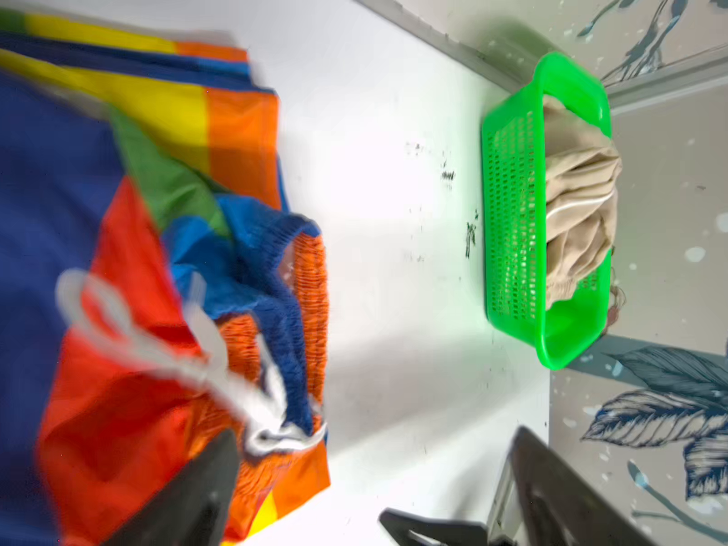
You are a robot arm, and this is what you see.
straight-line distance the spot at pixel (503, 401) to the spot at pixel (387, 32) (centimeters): 52.8
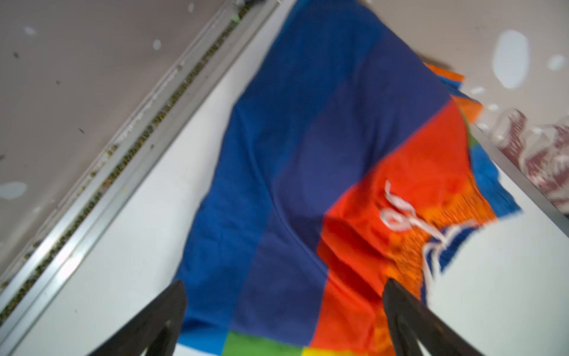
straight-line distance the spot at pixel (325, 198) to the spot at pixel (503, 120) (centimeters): 27.9
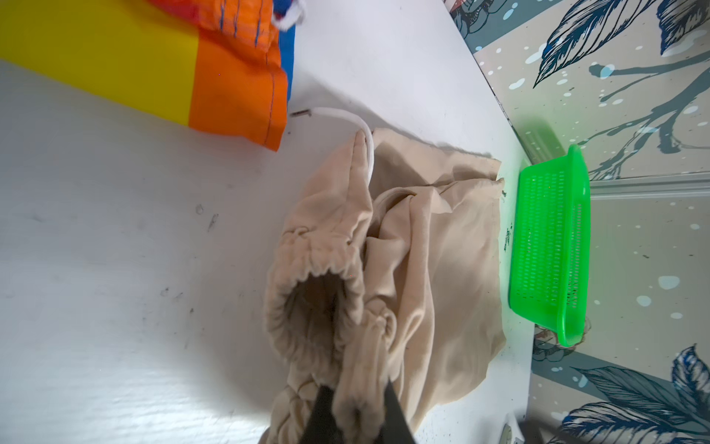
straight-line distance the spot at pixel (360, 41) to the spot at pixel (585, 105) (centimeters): 53.8
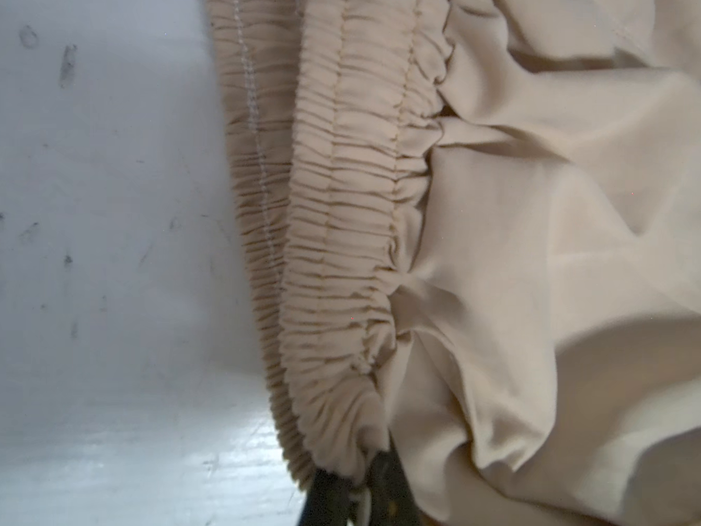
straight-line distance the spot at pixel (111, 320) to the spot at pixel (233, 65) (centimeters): 8.2
